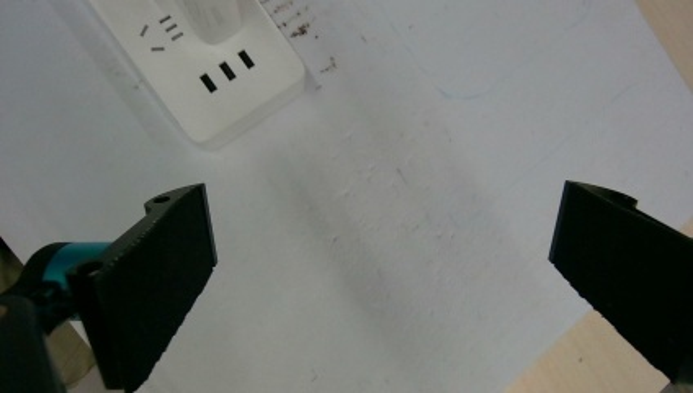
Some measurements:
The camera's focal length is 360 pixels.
Q1. what's the real distance the point at column 530, row 364 to the point at column 360, row 349
Report lengths in inches. Answer in JSON.
A1. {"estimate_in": 5.5}

Q2. Judging from the image, how far is the point at column 540, row 274 from the point at column 177, row 94? Report lengths in inches. Answer in JSON.
A2. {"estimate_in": 11.6}

Q3. Estimate how far from the lens the point at column 177, row 94 is. Report lengths in inches. Answer in JSON.
A3. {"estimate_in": 8.5}

